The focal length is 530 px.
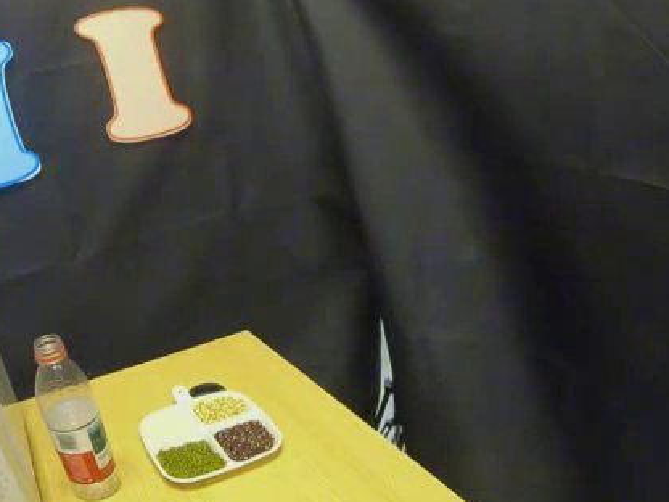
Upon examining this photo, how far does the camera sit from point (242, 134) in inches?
36.46

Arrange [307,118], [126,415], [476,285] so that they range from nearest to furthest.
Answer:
[126,415] < [476,285] < [307,118]

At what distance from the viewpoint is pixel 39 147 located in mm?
704

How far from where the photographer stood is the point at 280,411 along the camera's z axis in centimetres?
64.1

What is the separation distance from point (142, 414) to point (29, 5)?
0.78 meters

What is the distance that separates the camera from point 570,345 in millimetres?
707

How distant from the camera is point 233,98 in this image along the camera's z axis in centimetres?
91.6

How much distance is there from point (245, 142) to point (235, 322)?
0.39 metres

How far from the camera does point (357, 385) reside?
3.403 feet

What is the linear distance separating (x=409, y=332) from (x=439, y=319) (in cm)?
6.1

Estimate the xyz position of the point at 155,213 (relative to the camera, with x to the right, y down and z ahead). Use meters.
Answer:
(-0.299, -0.079, 0.839)

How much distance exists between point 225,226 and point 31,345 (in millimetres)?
422

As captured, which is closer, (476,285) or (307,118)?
(476,285)

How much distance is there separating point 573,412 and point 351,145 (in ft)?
1.93

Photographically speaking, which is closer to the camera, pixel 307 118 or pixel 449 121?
pixel 449 121

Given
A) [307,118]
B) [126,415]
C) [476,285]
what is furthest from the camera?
[307,118]

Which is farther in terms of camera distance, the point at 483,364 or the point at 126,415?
the point at 483,364

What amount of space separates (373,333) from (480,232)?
0.37 m

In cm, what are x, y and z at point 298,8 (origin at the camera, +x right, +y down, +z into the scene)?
(-1.9, -52.7, 89.4)

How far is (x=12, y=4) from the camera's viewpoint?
647 millimetres

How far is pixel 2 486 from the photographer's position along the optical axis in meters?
0.33

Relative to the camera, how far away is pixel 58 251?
73.8cm

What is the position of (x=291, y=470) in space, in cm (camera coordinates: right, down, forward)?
(-3.6, 27.4, 52.6)
